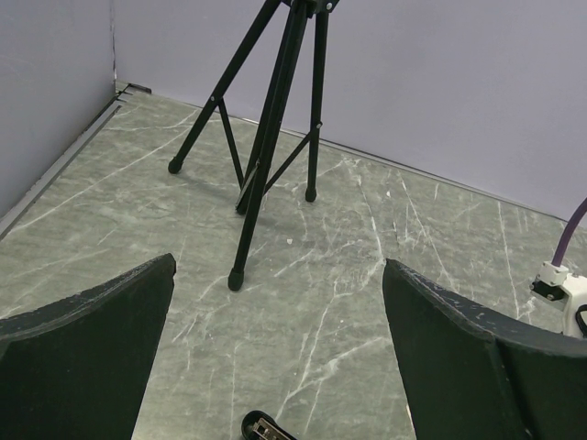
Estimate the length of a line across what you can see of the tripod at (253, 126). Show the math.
Actual size ≈ 17.3 cm
Endpoints: (208, 100), (317, 164)
Size in the image = √((317 - 208)² + (164 - 100)²) = 126 px
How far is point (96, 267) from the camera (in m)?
0.405
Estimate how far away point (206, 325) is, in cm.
39.7
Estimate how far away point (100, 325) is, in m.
0.092
